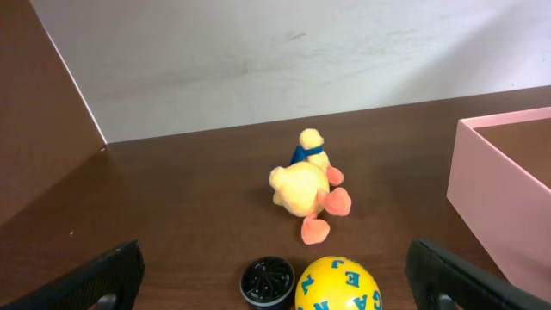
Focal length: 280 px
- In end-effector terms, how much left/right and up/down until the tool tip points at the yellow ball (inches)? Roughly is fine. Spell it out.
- Two inches right, four inches down.
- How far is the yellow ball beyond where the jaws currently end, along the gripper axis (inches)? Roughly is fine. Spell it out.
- Three inches.
